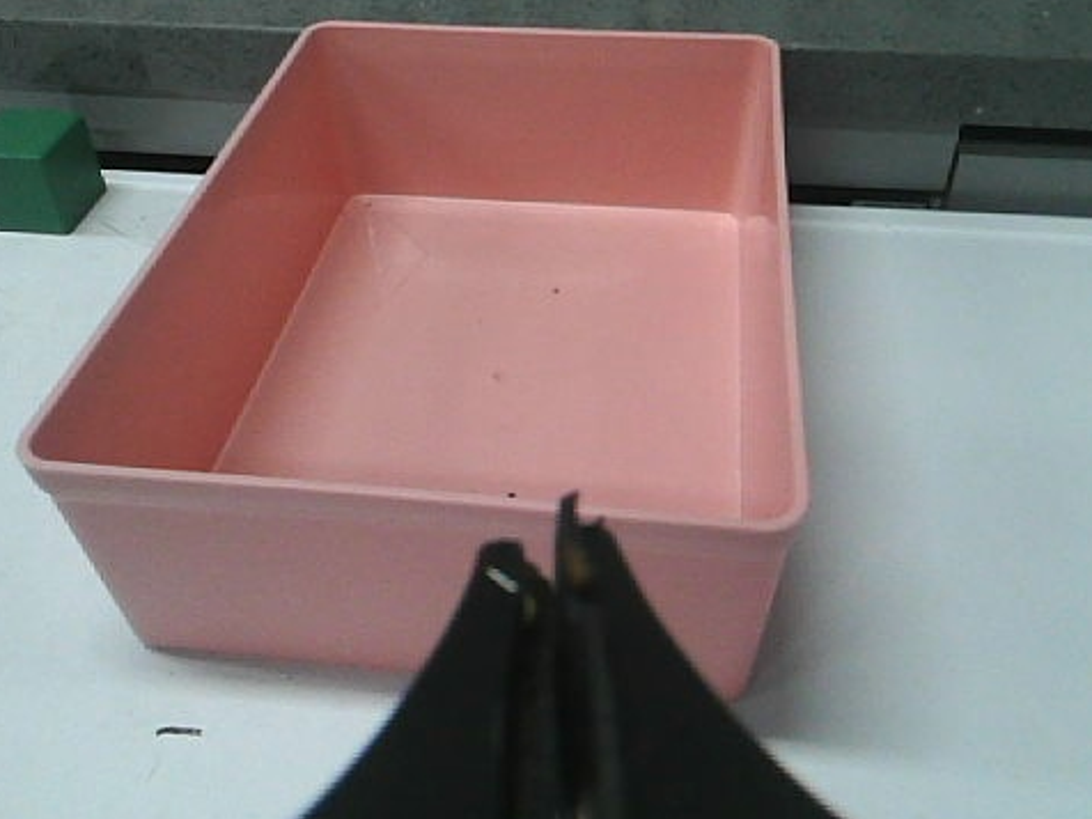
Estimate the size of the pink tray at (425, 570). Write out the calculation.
Physical size ≈ 23.8 cm
Opposite edges: (109, 320), (800, 372)
Size in the image = sqrt((800 - 109)^2 + (372 - 320)^2) = 693 px
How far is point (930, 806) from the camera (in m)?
0.36
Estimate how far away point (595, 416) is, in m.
0.49
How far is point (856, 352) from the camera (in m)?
0.53
